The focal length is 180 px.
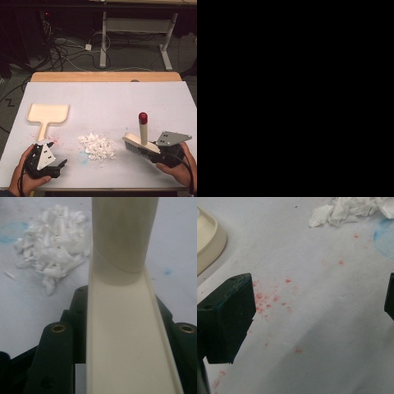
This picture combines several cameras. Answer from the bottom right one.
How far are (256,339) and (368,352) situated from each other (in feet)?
0.254

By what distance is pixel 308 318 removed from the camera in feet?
0.413

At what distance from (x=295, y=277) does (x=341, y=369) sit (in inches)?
3.07

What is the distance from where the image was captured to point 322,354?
4.36 inches

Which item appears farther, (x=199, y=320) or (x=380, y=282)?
(x=380, y=282)

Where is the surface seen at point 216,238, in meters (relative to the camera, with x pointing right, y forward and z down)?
(-0.079, 0.185, -0.058)

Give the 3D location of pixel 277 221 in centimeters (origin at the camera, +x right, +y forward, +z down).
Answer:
(-1.9, 19.2, -8.0)

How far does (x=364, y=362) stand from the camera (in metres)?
0.100

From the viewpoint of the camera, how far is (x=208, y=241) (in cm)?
17.8

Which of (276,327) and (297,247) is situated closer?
(276,327)

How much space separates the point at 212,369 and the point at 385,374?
0.116 m

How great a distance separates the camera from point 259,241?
185 millimetres

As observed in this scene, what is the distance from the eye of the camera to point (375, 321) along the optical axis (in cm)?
10.9

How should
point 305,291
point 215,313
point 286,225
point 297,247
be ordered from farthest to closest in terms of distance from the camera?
1. point 286,225
2. point 297,247
3. point 305,291
4. point 215,313

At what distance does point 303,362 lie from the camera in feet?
0.370

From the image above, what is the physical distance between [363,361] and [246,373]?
0.077 metres

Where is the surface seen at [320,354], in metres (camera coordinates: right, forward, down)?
(0.016, 0.111, 0.037)

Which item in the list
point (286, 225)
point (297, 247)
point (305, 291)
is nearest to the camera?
point (305, 291)

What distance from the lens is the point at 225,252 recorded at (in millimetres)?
195

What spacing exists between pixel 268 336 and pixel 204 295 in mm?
83

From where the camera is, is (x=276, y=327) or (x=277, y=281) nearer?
(x=276, y=327)

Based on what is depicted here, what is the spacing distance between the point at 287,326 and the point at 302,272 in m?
0.046

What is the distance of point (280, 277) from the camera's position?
153 mm
